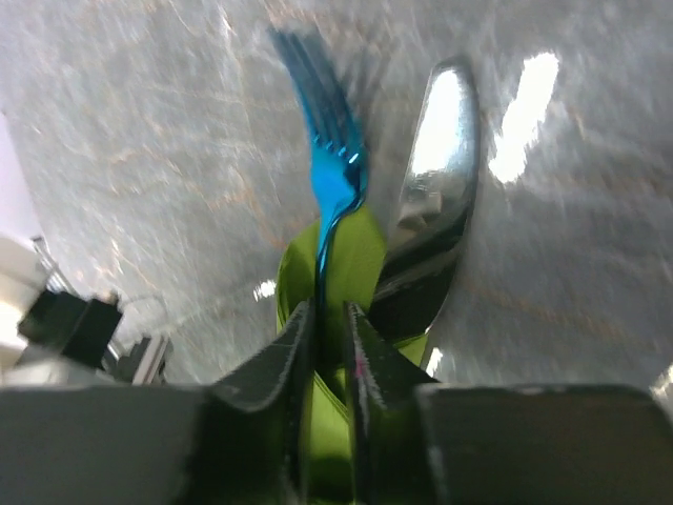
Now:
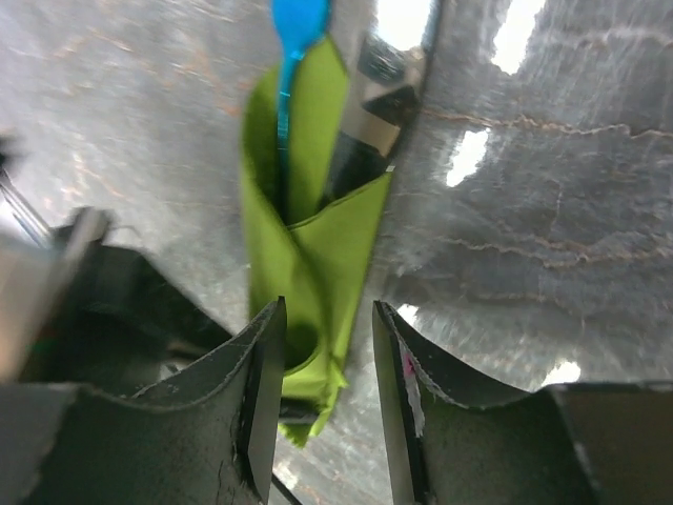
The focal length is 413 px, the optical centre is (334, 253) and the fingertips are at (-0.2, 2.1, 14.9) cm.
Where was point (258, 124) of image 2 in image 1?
[296, 276]
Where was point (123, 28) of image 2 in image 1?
[176, 154]
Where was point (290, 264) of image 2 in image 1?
[330, 406]
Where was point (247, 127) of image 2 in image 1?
[286, 280]
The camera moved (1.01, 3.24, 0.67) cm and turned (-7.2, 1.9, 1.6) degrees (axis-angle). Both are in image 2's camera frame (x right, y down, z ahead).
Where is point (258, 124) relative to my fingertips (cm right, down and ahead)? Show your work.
Same point in image 1: (296, 276)
Lens distortion: small
Without the rotation = (296, 276) rotated by (7.2, -1.9, -1.6) degrees = (282, 225)
Shift in y = 225 - 124 = 101 px
Pixels from centre = 225 - 253 = -28 px
Depth = (focal length × move down - pixels from centre × move ahead) / shift = (413 × 3.24 - (-28) × 0.67) / 101 = (1338.12 - (-18.76)) / 101 = 1356.88 / 101 = 13.4 cm
Right of the camera = (x - centre x) × depth / focal length = (258 - 334) × 13.4 / 413 = -2.5 cm
Down from the camera = (y - centre y) × depth / focal length = (124 - 253) × 13.4 / 413 = -4.2 cm
From the fingertips = (right, down, depth) - fingertips = (-2.5, -4.2, 13.4) - (-0.2, 2.1, 14.9) = (-2.3, -6.3, -1.5) cm
Would closing now pinch that exact spot? no
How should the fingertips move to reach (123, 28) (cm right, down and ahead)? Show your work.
Same point in image 1: (176, 154)
Lens distortion: small
Without the rotation = (176, 154) rotated by (7.2, -1.9, -1.6) degrees = (150, 100)
Shift in y = 100 - 28 = 72 px
Pixels from centre = 100 - 253 = -153 px
Depth = (focal length × move down - pixels from centre × move ahead) / shift = (413 × 3.24 - (-153) × 0.67) / 72 = (1338.12 - (-102.51)) / 72 = 1440.63 / 72 = 20.0 cm
Right of the camera ≈ -10.4 cm
Down from the camera ≈ -11.0 cm
From the fingertips = (right, down, depth) - fingertips = (-10.4, -11.0, 20.0) - (-0.2, 2.1, 14.9) = (-10.2, -13.1, 5.1) cm
Would closing now pinch that exact spot? no
